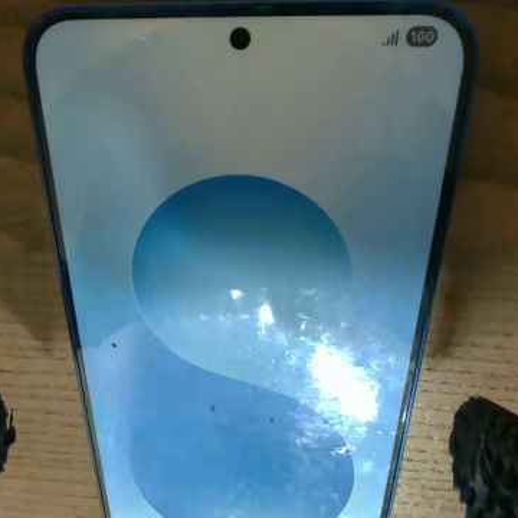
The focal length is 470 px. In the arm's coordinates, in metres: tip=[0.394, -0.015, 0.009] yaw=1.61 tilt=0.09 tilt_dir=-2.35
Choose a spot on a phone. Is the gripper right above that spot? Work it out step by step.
Phone: pixel (249, 124)
Where the gripper would land: (228, 395)
Error right in the picture ≈ 0.003 m
Error up in the picture ≈ 0.058 m
Picture right, in the arm's axes = (cos(yaw), sin(yaw)) = (cos(1.61), sin(1.61)) = (-0.039, 0.999)
Picture up, in the arm's axes = (-sin(yaw), cos(yaw)) = (-0.999, -0.039)
Move = error right * picture right + error up * picture up = 0.003 * (-0.039, 0.999) + 0.058 * (-0.999, -0.039) = (-0.058, 0.001) m
Goal = tip + move = (0.394, -0.015) + (-0.058, 0.001) = (0.336, -0.014) m
Length of the move = sqrt((-0.058)^2 + 0.001^2) = 0.058 m
Lined up (within 0.02 m)? 0.058 >= 0.02, so no
